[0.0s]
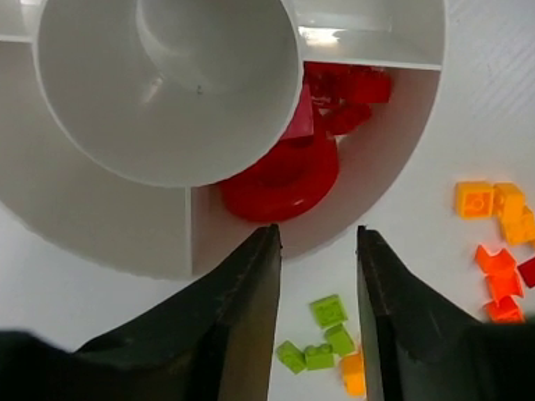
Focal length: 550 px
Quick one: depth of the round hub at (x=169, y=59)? 0.220 metres
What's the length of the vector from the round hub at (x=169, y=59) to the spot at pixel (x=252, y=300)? 0.142 metres
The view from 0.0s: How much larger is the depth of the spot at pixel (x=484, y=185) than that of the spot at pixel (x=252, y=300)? 0.157 metres
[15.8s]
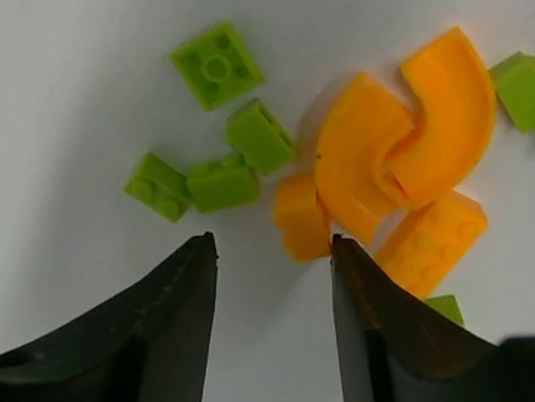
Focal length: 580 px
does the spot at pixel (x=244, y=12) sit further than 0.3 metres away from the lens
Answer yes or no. no
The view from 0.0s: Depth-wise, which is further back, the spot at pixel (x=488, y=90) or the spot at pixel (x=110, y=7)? the spot at pixel (x=488, y=90)
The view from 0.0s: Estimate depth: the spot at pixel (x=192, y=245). 0.179 metres
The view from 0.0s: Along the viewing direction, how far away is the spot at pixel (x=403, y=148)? 0.171 metres
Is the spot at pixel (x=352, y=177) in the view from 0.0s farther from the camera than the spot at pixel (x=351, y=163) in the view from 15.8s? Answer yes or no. yes
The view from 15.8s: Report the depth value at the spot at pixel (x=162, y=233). 0.160 metres
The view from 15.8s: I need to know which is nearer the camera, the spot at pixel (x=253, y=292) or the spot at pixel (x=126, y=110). the spot at pixel (x=126, y=110)
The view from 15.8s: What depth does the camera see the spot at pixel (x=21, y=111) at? 0.143 metres
